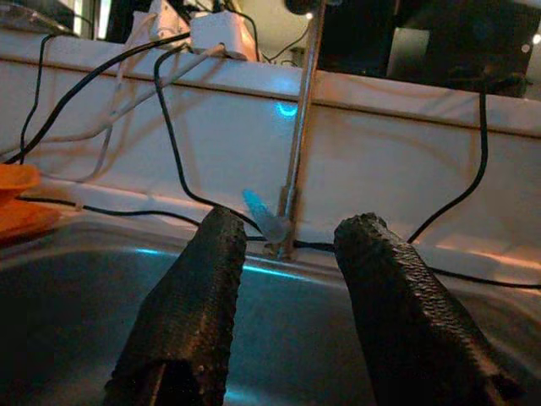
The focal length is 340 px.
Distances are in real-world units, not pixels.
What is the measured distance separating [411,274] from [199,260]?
45 mm

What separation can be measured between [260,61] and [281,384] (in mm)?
394

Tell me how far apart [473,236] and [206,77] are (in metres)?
0.395

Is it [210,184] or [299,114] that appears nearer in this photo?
[299,114]

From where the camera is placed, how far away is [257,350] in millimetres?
383

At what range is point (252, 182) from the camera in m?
0.443

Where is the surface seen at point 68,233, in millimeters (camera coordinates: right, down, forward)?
(-231, 40, 389)

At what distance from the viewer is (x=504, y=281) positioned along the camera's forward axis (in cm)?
42.4

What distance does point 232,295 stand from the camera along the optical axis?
0.237 ft

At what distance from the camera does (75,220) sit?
0.426 metres

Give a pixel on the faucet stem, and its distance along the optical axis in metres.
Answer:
(297, 126), 0.390 metres

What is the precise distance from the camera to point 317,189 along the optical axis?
0.448m

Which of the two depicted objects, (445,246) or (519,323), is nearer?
(519,323)

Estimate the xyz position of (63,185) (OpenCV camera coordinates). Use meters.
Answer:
(-0.296, -0.018, 0.486)

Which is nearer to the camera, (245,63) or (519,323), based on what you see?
(519,323)

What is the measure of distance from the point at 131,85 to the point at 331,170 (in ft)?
0.947

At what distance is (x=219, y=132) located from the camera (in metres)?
0.444

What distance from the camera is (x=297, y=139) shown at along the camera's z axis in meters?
0.393
